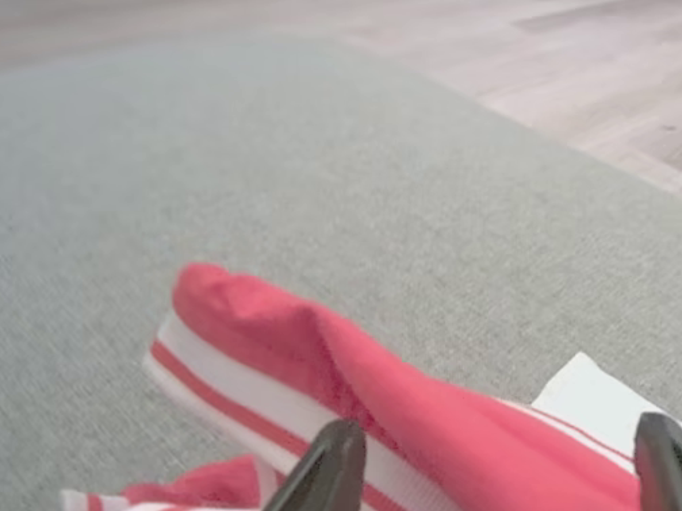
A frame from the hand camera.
Q: Distance of point x=416, y=47 from camera < 400 centimetres?
A: yes
Q: is point x=163, y=269 closer than 10 centimetres to the camera
A: no
Q: Need the farther of point x=509, y=171 and point x=160, y=225 from the camera. Answer in a sentence.
A: Between point x=160, y=225 and point x=509, y=171, the one that lies farther from the camera is point x=509, y=171.
Q: How much distance separates the camera from point x=60, y=149? Answer in a sentence.
A: From where the picture was taken, point x=60, y=149 is about 35.5 centimetres away.
Q: If you stretched a string from point x=416, y=47 straight to point x=84, y=412, how long would it be? Answer in a sentence.
A: The real-world distance between point x=416, y=47 and point x=84, y=412 is approximately 148.8 centimetres.
Q: Is point x=84, y=412 more distant from the camera than 9.7 centimetres?
A: yes
Q: Could you estimate how far point x=501, y=188 is from the camera? Answer in a sentence.
A: The z-distance from the camera to point x=501, y=188 is 33.1 centimetres.
Q: How far is it from point x=501, y=188 over to point x=60, y=149? Answer in a sentence.
A: Point x=60, y=149 lies at a distance from point x=501, y=188 of about 20.6 centimetres.
